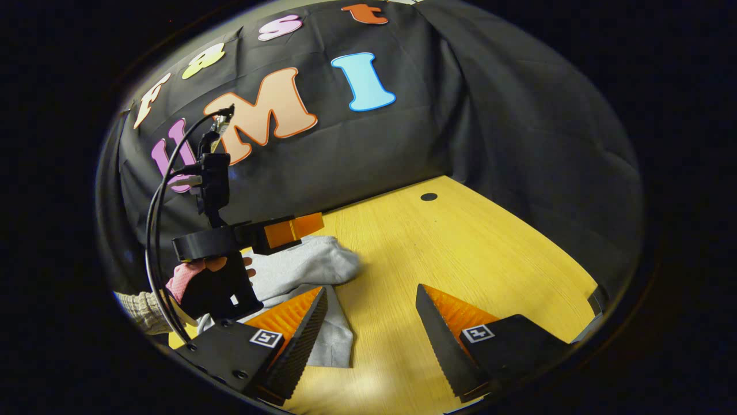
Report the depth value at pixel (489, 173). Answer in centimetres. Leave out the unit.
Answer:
76.2
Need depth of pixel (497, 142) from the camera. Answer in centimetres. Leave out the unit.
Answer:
63.2
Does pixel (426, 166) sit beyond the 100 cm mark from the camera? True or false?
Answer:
false
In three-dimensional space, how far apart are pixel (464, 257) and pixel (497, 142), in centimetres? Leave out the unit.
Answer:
68.8
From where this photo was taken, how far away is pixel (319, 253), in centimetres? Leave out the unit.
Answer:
40.8
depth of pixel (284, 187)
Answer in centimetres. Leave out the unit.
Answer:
61.5
